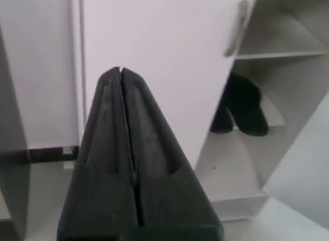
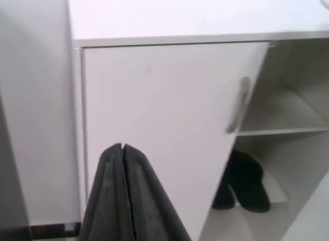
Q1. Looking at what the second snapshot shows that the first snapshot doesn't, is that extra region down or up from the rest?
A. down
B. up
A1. B

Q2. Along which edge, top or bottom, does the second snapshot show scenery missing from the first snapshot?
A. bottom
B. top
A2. B

